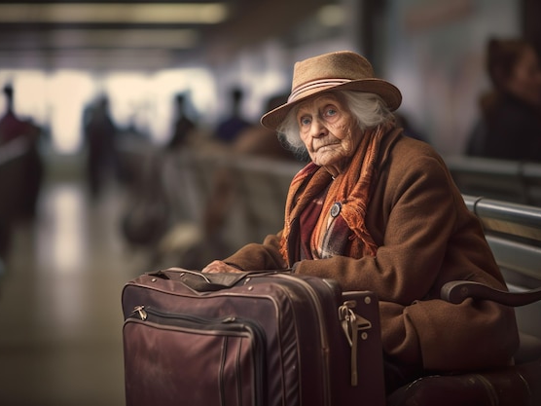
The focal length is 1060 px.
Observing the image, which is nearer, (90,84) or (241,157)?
(241,157)

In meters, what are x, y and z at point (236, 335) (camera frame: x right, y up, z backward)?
(-0.07, -0.27, -2.16)

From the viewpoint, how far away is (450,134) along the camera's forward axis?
10890 millimetres

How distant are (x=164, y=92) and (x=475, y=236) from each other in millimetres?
47006

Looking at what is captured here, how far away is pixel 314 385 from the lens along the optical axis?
2100mm

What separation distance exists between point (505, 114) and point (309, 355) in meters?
4.08

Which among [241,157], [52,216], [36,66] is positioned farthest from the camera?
[36,66]

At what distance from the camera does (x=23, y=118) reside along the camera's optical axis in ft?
62.0

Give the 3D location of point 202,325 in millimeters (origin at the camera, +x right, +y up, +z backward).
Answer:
(-144, -261, -2259)

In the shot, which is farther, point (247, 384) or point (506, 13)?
point (506, 13)

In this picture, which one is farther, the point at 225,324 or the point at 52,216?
the point at 52,216

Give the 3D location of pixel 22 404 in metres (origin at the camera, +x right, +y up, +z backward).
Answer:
(-1.07, -0.87, -4.57)

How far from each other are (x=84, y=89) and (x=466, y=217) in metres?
45.5

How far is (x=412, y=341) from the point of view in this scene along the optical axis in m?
2.33

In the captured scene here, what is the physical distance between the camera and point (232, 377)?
2.17m

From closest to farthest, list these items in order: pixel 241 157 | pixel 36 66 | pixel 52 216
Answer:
pixel 241 157
pixel 52 216
pixel 36 66

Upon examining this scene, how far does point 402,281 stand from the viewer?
229cm

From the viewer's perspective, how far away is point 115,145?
1147 inches

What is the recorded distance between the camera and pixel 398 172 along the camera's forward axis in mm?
2355

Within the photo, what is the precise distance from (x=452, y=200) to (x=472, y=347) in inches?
12.9

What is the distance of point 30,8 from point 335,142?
28.0 metres

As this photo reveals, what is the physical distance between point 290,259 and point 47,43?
38752mm

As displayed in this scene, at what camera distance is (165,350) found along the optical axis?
92.4 inches
